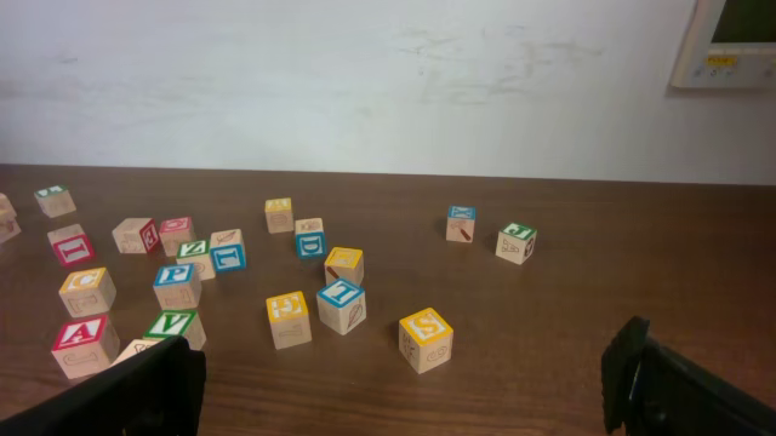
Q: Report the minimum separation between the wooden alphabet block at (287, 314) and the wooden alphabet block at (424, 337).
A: approx. 7.3 centimetres
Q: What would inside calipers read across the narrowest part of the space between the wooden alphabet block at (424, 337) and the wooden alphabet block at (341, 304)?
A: approx. 4.6 centimetres
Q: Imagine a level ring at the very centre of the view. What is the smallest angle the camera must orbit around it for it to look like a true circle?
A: approx. 61°
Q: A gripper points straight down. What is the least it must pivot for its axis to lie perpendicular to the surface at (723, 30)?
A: approx. 90°
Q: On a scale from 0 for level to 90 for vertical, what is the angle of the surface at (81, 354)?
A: approx. 88°
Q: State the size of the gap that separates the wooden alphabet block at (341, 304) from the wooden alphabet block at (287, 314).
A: approx. 1.0 centimetres
